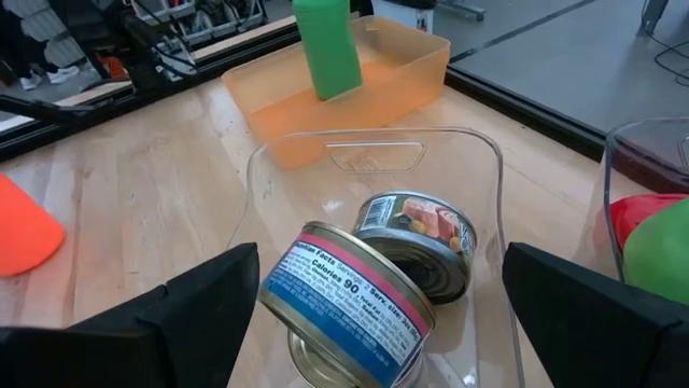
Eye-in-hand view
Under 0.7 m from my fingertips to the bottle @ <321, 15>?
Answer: yes
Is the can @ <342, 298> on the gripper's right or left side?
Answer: left
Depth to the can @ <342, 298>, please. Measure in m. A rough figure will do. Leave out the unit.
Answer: 0.14
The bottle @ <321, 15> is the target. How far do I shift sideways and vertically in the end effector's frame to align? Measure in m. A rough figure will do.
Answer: left by 0.04, then up by 0.11
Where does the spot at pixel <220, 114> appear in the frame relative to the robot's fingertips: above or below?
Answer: above
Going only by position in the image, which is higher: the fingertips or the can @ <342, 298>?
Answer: the fingertips
